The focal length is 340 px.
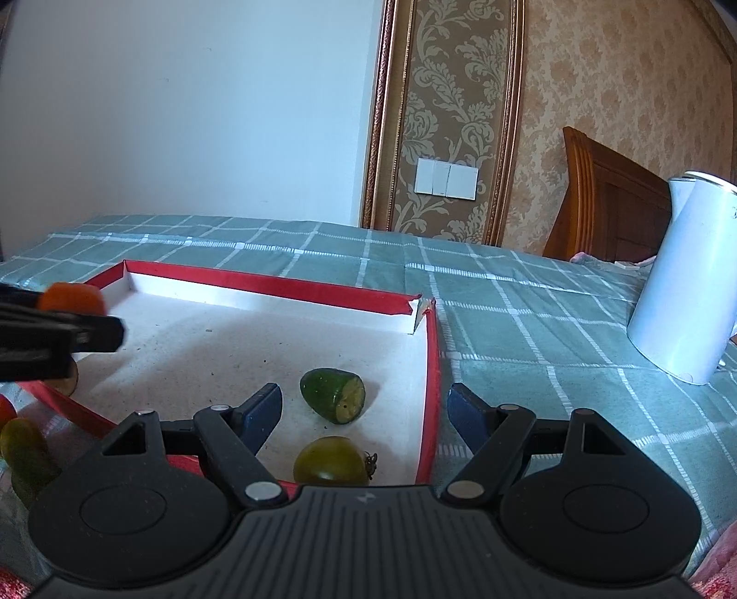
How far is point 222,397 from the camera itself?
8.11 inches

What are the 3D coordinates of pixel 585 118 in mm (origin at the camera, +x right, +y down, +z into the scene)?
(760, -650, 874)

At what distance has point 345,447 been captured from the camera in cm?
14.7

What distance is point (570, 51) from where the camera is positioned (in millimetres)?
754

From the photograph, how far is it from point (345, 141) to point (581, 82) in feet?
2.81

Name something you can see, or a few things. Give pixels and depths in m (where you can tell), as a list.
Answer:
- green tomato [333,461]: 0.140 m
- yellowish fruit [26,449]
- green checked tablecloth [530,323]: 0.351 m
- white kettle [682,281]

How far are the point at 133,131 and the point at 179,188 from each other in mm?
227

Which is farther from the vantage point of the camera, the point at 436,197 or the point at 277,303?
the point at 436,197

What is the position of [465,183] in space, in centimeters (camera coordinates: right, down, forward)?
(26.5, -32.8, 84.8)

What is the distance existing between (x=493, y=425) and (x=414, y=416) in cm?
12.0

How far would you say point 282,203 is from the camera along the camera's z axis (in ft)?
2.85

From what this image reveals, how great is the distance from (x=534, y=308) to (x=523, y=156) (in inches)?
29.14

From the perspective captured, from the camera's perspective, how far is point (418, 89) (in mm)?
714

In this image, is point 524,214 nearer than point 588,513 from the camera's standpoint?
No

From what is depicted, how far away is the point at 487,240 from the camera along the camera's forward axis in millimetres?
930

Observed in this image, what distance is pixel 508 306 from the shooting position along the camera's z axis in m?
0.39

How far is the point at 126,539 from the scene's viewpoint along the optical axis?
35 mm

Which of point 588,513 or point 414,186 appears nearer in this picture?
point 588,513
